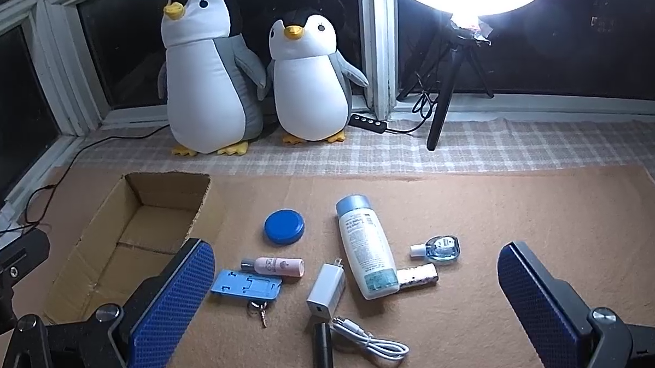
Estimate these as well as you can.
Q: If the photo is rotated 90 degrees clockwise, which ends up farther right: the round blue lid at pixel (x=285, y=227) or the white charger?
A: The round blue lid
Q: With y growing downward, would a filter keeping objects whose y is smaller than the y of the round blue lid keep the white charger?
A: No
